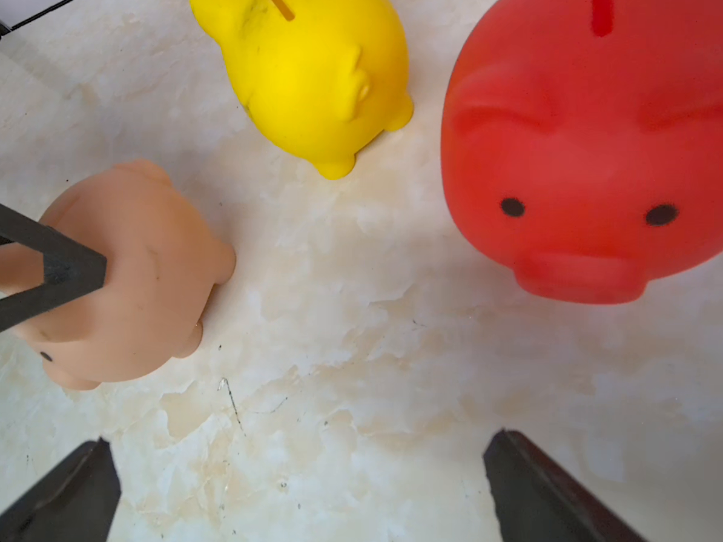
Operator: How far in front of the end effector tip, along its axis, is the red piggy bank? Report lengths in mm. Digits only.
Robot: 55
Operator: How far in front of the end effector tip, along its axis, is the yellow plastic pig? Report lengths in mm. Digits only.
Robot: 156
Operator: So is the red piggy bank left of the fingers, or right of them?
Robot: right
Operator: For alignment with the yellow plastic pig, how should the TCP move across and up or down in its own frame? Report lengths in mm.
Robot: 2 left, 82 up
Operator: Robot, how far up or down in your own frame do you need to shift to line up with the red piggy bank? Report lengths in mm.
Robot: 68 up
